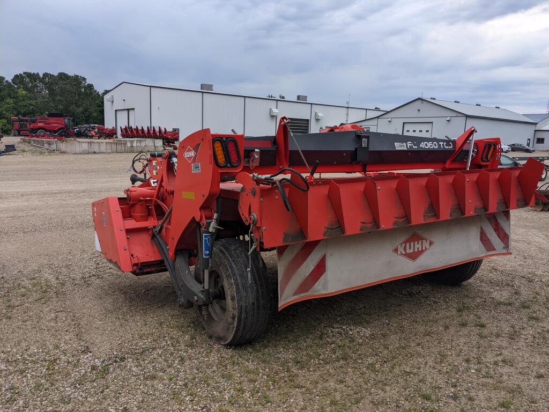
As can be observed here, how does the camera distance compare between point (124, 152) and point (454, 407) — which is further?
point (124, 152)

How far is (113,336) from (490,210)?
317cm

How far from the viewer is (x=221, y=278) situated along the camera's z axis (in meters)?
2.93

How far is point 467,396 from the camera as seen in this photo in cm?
252

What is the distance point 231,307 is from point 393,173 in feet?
7.98

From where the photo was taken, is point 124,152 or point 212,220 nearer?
point 212,220

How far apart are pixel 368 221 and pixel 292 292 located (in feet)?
2.37

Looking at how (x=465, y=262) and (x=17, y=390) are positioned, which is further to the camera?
(x=465, y=262)

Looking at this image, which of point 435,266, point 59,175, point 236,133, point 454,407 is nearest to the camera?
point 454,407

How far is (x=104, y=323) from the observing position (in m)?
3.50

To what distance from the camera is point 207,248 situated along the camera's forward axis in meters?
2.93

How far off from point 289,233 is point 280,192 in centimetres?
27

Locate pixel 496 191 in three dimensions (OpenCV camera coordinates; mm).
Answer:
(1834, -122, 3457)

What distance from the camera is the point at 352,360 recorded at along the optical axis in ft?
9.57

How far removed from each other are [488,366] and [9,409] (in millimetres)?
3011

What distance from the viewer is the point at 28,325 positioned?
341 centimetres

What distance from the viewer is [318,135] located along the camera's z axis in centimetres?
354

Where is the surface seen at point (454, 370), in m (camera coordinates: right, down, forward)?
(1.21, 1.10, 2.80)

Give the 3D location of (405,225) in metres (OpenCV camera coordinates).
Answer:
(0.94, 0.14, 2.98)

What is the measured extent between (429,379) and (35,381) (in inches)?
98.9

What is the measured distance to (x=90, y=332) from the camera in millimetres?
3332

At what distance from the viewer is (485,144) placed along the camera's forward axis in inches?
164

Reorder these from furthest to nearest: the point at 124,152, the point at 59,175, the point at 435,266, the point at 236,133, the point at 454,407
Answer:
1. the point at 124,152
2. the point at 59,175
3. the point at 435,266
4. the point at 236,133
5. the point at 454,407
